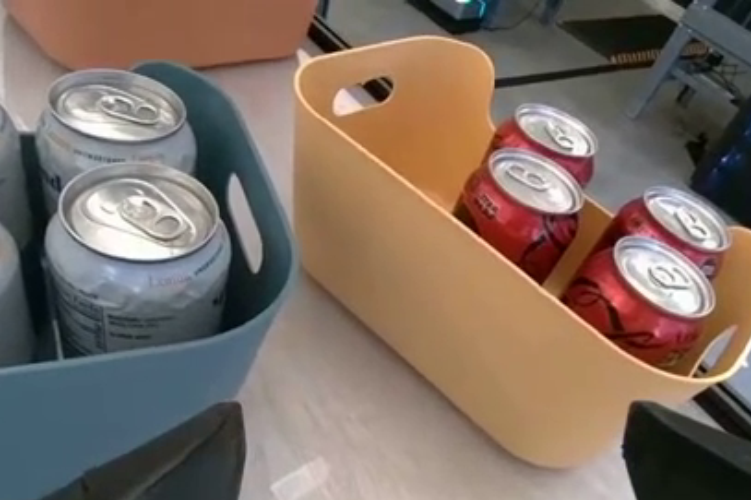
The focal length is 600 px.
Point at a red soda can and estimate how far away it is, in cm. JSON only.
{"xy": [541, 130], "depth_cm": 35.9}
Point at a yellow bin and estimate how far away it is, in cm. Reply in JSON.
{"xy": [528, 369], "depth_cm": 29.9}
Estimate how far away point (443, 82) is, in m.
0.434
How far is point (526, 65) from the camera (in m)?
3.157
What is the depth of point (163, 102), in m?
0.262
